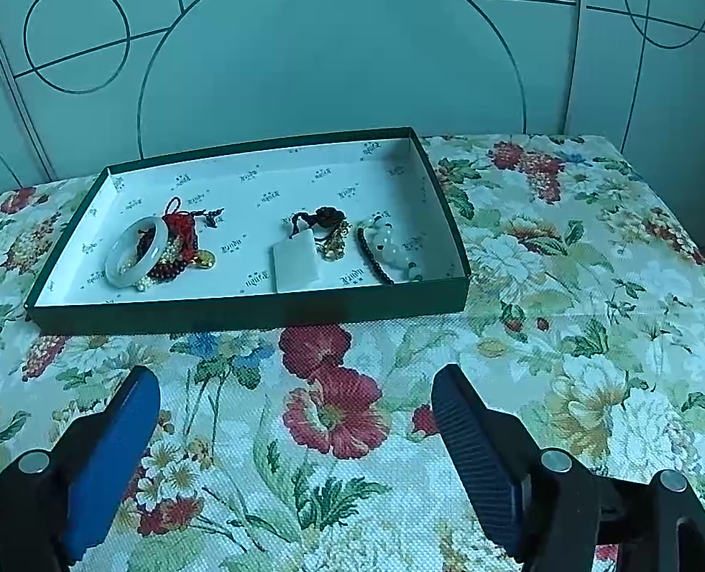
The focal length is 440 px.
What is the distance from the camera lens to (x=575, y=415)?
0.809 feet

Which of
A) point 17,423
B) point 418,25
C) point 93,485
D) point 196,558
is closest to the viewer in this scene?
point 93,485

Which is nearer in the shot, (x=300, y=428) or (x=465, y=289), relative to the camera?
(x=300, y=428)

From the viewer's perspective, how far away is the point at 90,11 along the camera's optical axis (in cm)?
36.8

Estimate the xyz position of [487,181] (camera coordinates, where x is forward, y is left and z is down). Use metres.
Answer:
(0.420, -0.137, -0.101)

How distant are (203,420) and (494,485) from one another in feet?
0.71

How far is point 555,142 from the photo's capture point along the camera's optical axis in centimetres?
47.2

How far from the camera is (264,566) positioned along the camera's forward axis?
194mm

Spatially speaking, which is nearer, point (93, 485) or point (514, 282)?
point (93, 485)

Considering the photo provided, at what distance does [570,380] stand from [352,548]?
17.2 cm

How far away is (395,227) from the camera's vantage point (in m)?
0.37

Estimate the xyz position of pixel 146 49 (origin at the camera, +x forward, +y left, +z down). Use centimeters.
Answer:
(41.7, 23.2, -27.4)

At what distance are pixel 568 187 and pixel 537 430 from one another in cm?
27.4

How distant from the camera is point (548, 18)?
42.3cm

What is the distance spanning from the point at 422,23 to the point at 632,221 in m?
0.31

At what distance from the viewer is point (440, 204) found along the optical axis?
0.35 meters

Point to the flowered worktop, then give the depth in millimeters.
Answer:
[549, 256], 343 millimeters

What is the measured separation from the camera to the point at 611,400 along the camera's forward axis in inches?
9.86
